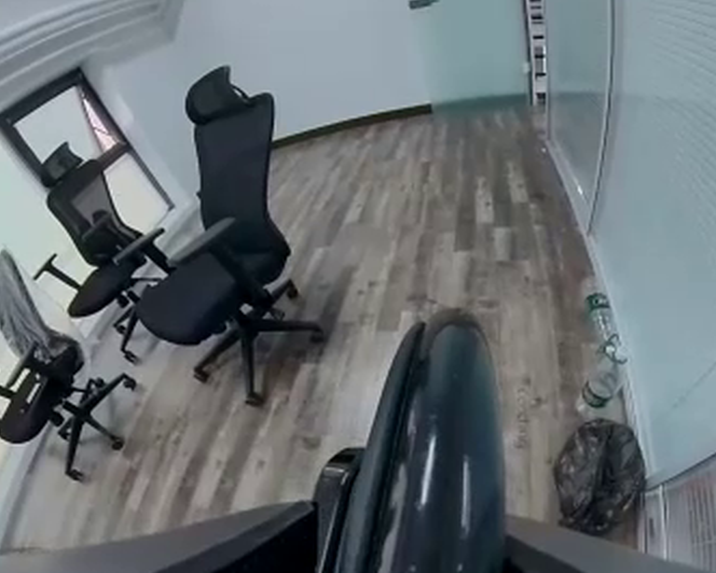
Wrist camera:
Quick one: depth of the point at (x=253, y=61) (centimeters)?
About 271.5 centimeters
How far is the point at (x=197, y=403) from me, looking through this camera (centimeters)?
About 133.3 centimeters
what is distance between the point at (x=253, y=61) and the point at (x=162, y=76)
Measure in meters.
About 0.850 meters
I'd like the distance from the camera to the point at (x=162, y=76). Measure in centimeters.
About 259.0 centimeters
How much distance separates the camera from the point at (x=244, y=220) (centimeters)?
About 118.0 centimeters
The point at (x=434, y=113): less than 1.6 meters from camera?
Nope
